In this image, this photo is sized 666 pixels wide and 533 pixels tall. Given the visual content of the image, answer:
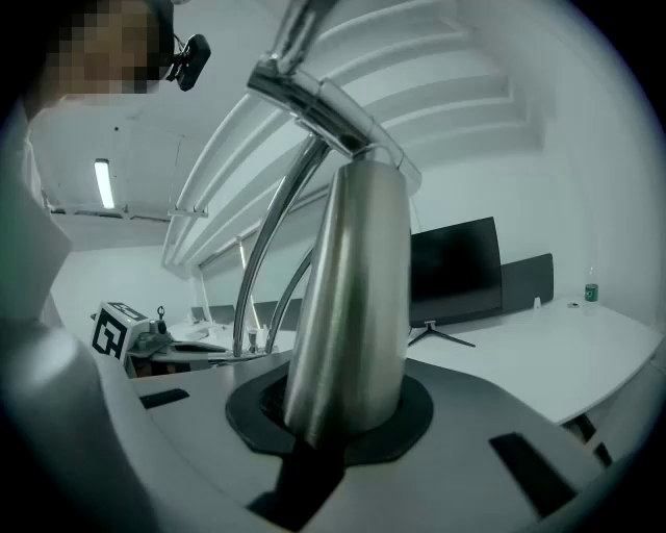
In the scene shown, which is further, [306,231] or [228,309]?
[228,309]

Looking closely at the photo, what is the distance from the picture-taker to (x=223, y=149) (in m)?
0.861

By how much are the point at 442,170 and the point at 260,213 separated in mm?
1466

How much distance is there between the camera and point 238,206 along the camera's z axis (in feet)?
4.460

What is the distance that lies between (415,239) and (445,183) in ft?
1.378

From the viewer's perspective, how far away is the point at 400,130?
0.694 m

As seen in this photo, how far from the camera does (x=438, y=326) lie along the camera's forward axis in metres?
0.623

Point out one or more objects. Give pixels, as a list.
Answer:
- lamp (350, 302)

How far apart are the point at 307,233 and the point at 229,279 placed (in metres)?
1.482

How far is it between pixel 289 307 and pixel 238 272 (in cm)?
117.7

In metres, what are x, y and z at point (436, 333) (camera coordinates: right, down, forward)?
(0.446, 0.297, 0.584)

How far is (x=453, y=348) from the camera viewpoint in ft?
1.547

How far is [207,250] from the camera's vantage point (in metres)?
2.001

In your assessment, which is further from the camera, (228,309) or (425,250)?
(228,309)

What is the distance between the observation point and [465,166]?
1.863 feet

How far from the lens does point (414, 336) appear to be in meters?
0.632

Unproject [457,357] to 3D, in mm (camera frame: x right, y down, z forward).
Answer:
(431, 322, 420)

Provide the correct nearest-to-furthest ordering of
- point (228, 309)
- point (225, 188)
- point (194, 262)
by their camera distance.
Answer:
1. point (225, 188)
2. point (228, 309)
3. point (194, 262)
